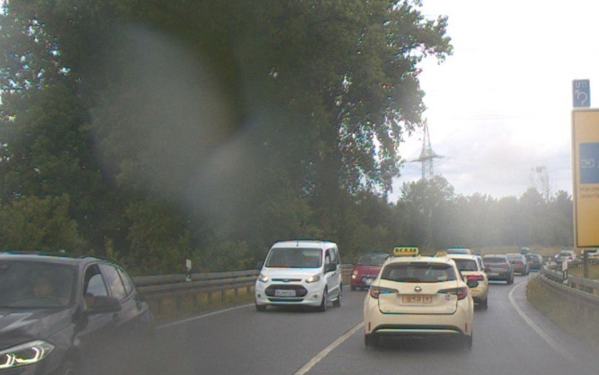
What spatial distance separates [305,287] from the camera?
98.7ft

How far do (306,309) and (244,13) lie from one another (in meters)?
48.5

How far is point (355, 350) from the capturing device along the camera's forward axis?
17.8 m

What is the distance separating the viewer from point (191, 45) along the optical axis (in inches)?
2747

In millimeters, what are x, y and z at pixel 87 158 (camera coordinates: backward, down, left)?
(-77669, -1714, 13613)

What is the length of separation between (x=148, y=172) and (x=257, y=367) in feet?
185

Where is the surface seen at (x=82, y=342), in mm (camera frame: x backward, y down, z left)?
(-9772, 1220, 1779)

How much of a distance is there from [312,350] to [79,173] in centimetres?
5767

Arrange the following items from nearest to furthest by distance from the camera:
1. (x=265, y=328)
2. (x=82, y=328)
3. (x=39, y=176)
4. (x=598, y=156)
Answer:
(x=82, y=328)
(x=265, y=328)
(x=598, y=156)
(x=39, y=176)

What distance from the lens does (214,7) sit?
7421cm

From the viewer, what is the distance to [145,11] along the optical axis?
230 feet

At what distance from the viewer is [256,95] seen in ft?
220

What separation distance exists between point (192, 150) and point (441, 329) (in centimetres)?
5578

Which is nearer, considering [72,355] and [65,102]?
[72,355]

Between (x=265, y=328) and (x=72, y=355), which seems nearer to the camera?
(x=72, y=355)

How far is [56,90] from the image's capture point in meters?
80.5

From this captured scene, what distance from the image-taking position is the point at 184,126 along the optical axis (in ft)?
228

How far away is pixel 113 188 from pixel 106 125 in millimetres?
7756

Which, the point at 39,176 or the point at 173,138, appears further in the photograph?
the point at 39,176

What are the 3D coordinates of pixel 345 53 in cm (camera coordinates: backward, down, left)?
(-7590, -828, -303)

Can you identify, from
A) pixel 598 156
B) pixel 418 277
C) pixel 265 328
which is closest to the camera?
pixel 418 277

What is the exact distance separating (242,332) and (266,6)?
51.4 metres

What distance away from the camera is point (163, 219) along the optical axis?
69.2 meters
